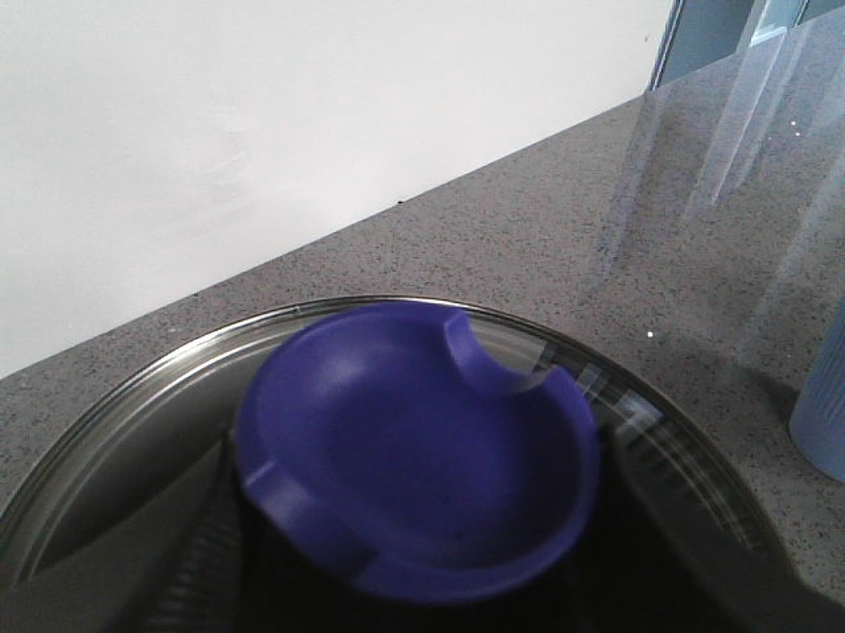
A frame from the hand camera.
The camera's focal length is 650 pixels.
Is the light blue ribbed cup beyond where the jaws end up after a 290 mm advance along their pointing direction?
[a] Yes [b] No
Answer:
b
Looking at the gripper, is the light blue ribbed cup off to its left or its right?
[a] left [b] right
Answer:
b
